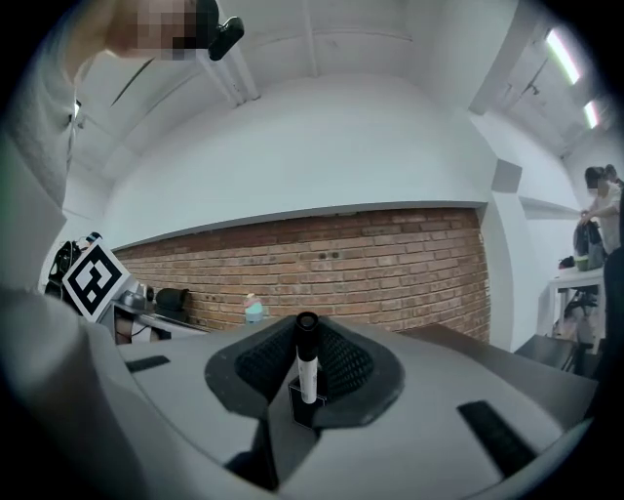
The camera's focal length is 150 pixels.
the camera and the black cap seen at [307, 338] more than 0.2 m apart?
No.

